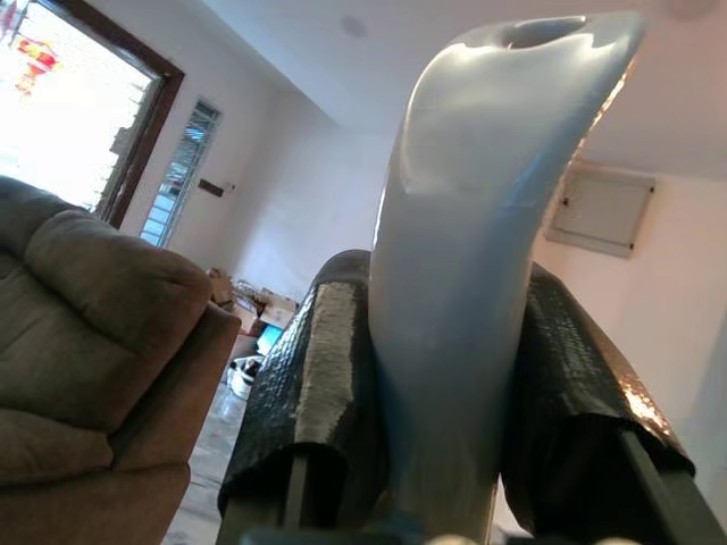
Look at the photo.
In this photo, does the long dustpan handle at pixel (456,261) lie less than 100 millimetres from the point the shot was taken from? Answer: Yep
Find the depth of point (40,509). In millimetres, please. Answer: 861 millimetres
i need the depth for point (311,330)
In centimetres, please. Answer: 6.1 centimetres
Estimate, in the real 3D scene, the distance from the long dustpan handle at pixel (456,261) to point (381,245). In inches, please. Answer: 0.4 inches
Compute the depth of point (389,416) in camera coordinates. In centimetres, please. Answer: 6.4 centimetres
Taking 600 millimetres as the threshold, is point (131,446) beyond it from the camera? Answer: Yep
